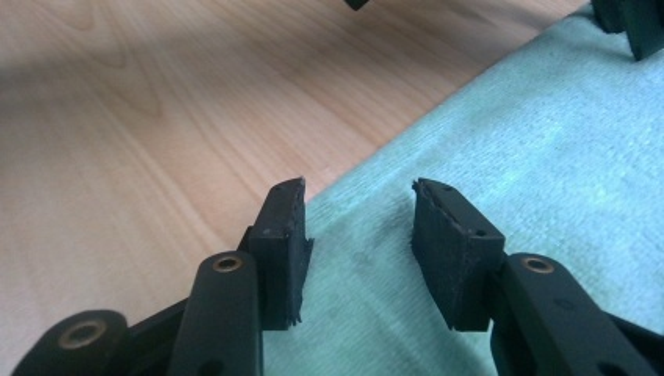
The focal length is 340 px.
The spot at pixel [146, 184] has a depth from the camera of 12.4cm.
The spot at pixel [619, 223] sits 9.7cm from the camera.
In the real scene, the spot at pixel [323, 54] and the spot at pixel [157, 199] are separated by 10.0cm, point to point.
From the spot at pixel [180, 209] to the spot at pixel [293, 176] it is 4.1cm.
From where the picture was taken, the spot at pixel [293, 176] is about 12.7cm away.
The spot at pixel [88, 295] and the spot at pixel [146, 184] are 4.1cm apart.
